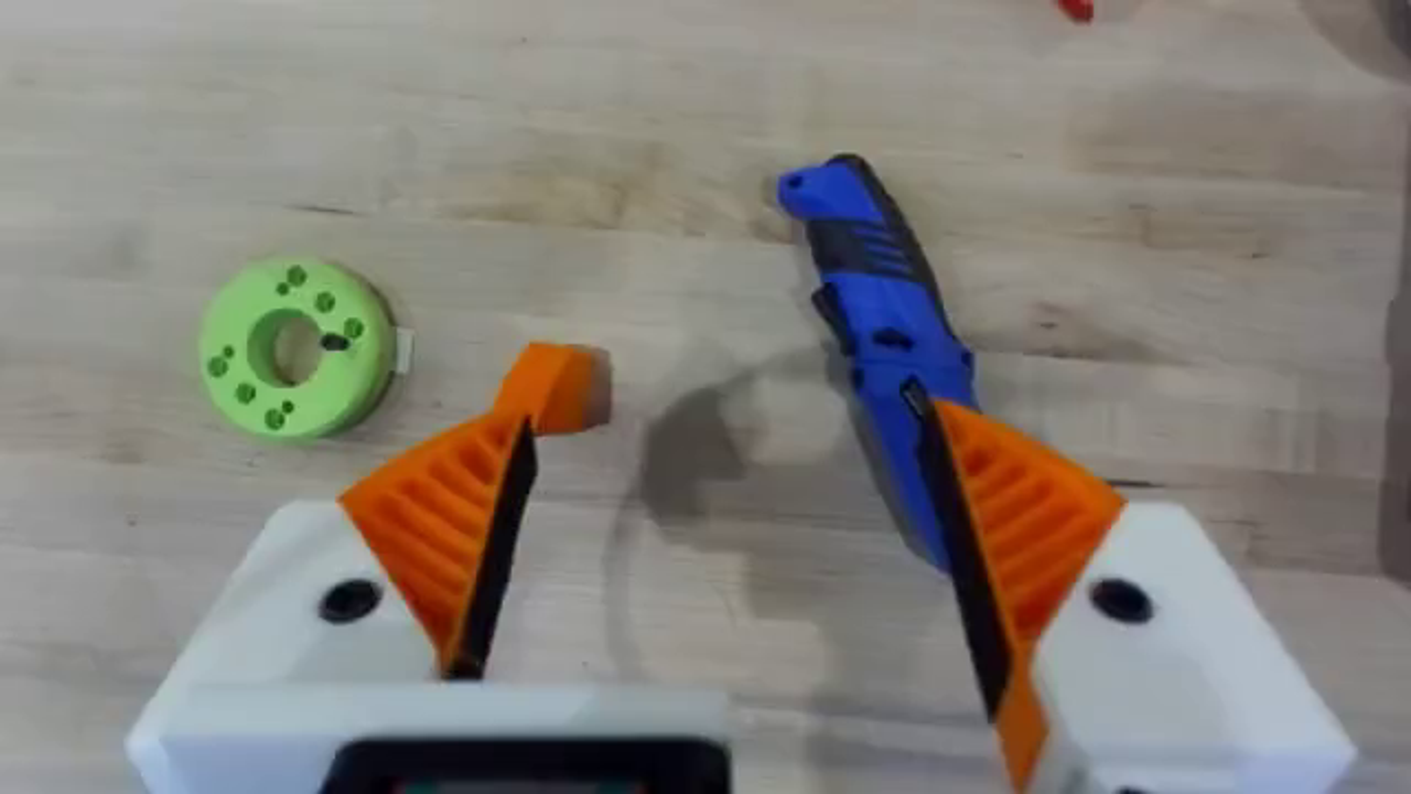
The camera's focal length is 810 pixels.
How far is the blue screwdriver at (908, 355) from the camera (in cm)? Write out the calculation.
Physical size ~ 5.1 cm
Edges: (849, 377), (958, 337)
Apparent size = sqrt((958 - 849)**2 + (377 - 337)**2) = 116 px
Depth = focal length * physical size / apparent size = 810 * 5.1 / 116 = 35.6 cm
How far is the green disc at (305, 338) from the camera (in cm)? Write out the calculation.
Physical size ~ 8.4 cm
Edges: (305, 259), (305, 435)
Apparent size = 435 - 259 = 176 px
Depth = focal length * physical size / apparent size = 810 * 8.4 / 176 = 38.7 cm
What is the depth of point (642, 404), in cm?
39.6
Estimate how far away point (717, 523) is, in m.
0.392
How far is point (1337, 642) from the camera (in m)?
0.377
